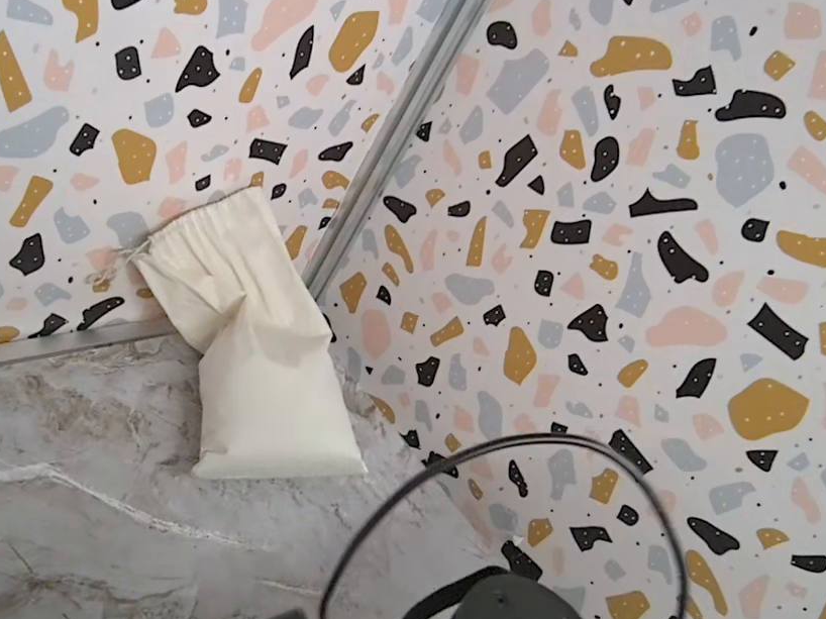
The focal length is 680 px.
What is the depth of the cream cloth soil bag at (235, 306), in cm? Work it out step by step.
Real size ~ 27.6 cm
Opposite edges: (206, 205), (284, 477)
Size in pixels = sqrt((284 - 206)**2 + (477 - 205)**2) = 283 px
Distance = focal length * real size / size in pixels = 680 * 27.6 / 283 = 66.3 cm
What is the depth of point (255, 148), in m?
0.71
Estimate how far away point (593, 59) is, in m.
0.70
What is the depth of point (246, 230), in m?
0.73
